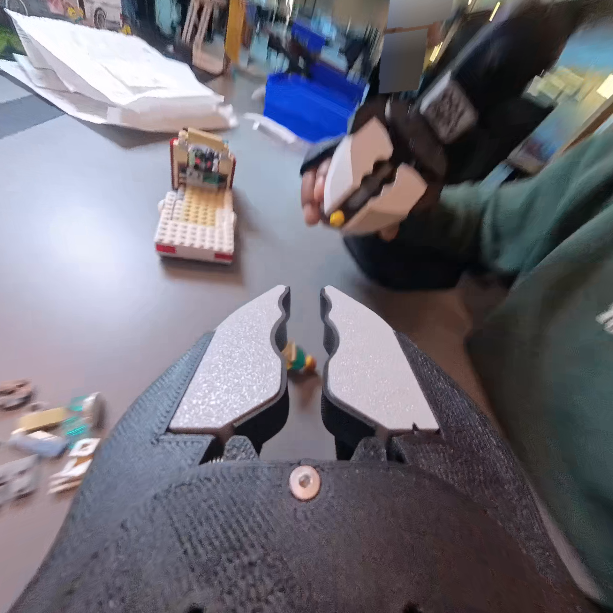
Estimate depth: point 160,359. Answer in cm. approximately 17.9 cm
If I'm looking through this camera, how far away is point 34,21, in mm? approximately 318 mm
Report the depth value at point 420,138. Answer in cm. approximately 20.6 cm
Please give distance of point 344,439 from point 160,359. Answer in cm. approximately 15.4 cm
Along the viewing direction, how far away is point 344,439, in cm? approximately 7.5 cm
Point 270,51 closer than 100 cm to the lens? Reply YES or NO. NO
